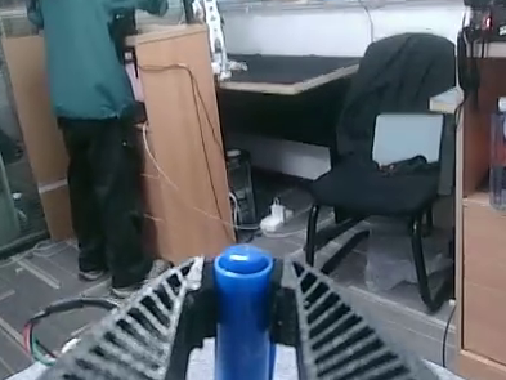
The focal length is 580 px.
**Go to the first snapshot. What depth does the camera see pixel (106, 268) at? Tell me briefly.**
The depth is 2.36 m.

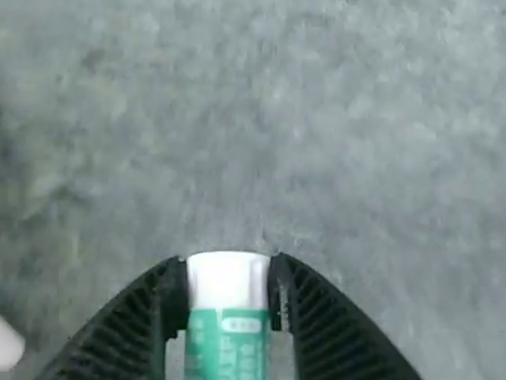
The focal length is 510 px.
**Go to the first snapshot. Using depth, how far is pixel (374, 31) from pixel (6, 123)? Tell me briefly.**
I'd say 1.63 m.

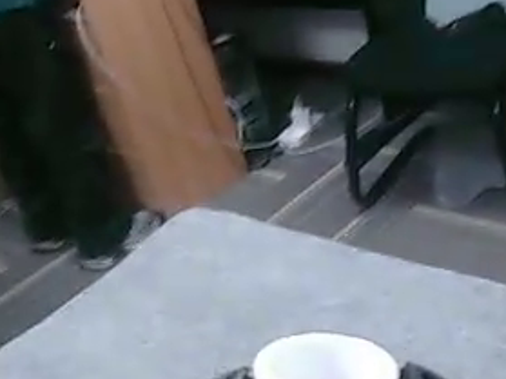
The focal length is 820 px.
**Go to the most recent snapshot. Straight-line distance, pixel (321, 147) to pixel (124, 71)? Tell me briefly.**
0.62 m

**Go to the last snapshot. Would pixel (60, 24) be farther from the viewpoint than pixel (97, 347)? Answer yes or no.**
Yes

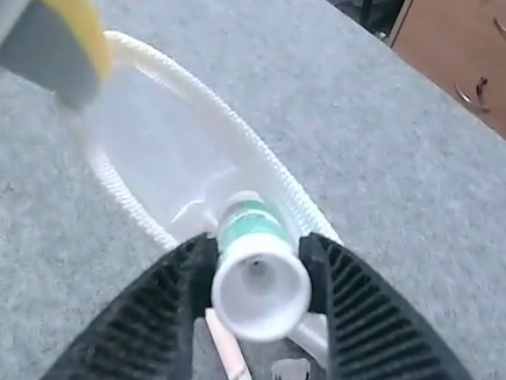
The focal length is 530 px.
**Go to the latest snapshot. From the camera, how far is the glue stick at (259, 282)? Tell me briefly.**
About 0.13 m.

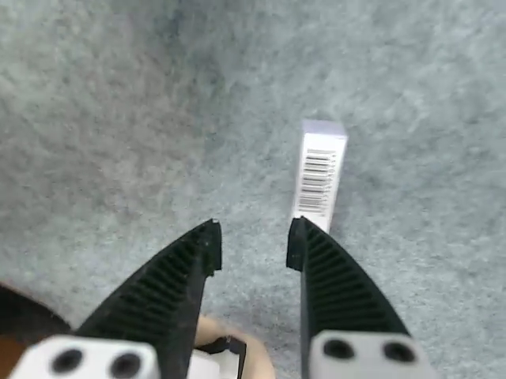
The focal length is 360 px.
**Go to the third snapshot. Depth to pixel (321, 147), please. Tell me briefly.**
Estimated at 2.44 m.

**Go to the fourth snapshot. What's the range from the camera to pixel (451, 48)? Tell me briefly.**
It's about 1.30 m away.

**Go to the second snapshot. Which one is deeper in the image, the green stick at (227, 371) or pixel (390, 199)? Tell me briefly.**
It's pixel (390, 199).

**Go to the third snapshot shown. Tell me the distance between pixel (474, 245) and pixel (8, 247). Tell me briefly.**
About 1.36 m apart.

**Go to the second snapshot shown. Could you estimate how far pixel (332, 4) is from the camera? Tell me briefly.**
0.17 m, roughly.

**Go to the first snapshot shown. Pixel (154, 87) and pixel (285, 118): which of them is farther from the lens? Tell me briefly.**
That's pixel (285, 118).

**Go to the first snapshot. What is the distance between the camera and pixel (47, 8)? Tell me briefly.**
Roughly 1.97 m.

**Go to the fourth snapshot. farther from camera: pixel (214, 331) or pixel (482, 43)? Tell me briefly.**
Pixel (482, 43) is more distant.

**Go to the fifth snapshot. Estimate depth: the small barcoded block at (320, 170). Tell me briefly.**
It's about 0.14 m away.

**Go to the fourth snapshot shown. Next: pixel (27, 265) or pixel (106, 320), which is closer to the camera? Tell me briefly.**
The closer one is pixel (106, 320).

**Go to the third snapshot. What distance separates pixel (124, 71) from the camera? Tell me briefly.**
I'd say 2.14 m.

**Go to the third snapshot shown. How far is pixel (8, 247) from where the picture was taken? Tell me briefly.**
I'd estimate 2.48 m.

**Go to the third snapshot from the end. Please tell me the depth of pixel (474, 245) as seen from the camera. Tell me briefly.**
Looks like 1.83 m.

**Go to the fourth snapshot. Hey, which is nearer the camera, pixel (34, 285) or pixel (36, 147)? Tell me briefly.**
pixel (34, 285)

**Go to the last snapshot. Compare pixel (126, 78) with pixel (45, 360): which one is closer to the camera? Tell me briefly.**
Pretty sure it's pixel (45, 360).

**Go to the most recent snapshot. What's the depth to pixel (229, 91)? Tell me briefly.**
Estimated at 0.14 m.

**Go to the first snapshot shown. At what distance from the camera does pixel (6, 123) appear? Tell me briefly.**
Its depth is about 2.59 m.

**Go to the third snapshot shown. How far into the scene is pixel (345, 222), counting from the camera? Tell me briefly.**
The camera is 2.08 m from pixel (345, 222).

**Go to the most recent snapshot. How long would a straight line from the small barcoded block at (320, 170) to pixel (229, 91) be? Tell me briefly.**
~0.05 m

